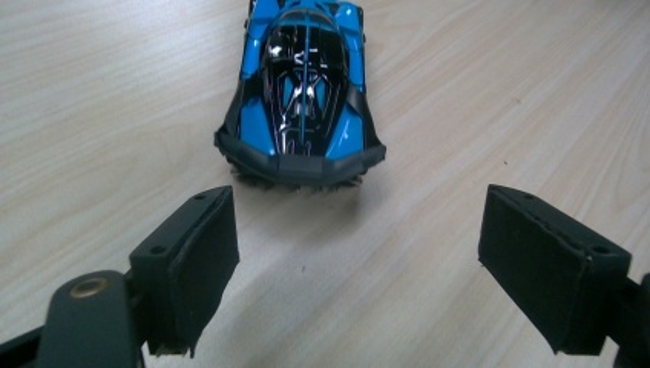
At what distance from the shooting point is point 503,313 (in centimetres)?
14.5

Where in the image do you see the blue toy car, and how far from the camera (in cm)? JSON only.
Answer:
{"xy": [302, 85], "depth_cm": 15.1}

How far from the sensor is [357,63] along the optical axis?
0.577 ft

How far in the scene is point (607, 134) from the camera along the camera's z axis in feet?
0.693

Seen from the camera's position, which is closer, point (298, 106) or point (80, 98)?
point (298, 106)

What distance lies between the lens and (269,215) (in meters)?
0.151

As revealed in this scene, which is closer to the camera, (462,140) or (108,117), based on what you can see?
(108,117)

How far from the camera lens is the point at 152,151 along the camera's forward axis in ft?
0.519

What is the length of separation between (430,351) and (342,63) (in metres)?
0.134

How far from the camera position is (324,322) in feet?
0.435

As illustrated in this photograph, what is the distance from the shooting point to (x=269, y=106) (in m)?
0.145

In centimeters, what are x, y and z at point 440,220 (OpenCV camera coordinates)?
(5.7, 1.8, 16.3)

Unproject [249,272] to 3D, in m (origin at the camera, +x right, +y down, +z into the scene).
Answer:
(-0.032, 0.036, 0.138)

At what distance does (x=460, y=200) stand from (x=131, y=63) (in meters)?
0.192

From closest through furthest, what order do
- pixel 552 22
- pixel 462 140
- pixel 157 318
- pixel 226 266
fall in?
pixel 157 318 < pixel 226 266 < pixel 462 140 < pixel 552 22

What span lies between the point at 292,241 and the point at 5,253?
0.111 meters

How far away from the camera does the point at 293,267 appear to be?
141 millimetres

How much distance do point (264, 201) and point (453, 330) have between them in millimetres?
99
